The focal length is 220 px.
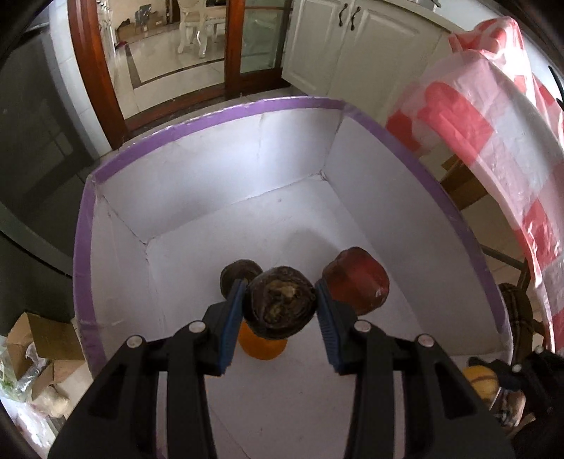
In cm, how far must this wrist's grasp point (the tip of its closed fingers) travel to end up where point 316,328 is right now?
8.9

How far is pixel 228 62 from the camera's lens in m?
0.940

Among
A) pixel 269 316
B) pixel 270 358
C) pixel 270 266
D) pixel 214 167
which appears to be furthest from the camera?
pixel 270 266

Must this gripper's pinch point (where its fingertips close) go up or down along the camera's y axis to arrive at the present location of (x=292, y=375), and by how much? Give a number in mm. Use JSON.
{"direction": "down", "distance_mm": 97}

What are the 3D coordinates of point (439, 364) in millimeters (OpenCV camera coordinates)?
(55, 46, 49)

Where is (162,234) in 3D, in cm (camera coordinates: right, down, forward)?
(-12.7, 0.3, 20.8)

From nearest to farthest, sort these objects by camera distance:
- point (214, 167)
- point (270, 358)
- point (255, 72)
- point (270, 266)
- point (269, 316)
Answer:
point (269, 316), point (270, 358), point (214, 167), point (270, 266), point (255, 72)

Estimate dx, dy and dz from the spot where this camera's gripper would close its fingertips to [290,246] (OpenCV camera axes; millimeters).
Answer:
(10, -19, 94)

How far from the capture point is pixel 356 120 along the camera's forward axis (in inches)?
7.19

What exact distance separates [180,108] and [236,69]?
405mm

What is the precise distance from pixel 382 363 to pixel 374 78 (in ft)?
3.146

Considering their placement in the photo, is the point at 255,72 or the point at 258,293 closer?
the point at 258,293

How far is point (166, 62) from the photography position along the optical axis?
4.527 feet

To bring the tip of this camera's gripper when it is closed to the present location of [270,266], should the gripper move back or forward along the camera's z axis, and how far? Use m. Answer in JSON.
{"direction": "forward", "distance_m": 0.081}

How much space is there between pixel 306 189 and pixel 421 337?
0.220 meters

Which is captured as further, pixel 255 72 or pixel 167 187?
pixel 255 72

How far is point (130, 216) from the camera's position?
16.1cm

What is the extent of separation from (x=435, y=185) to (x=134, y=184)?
0.811ft

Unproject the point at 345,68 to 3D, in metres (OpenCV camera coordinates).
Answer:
(0.286, -0.722, 0.729)

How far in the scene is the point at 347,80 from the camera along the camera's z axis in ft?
2.527

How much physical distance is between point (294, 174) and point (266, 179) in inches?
1.46

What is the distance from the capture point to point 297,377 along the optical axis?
16.7cm

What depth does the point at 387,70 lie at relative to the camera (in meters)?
0.586

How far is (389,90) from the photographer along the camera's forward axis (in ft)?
2.095

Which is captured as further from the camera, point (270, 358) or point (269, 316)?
point (270, 358)

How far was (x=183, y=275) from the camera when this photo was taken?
195mm

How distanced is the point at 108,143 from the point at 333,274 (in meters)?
1.221
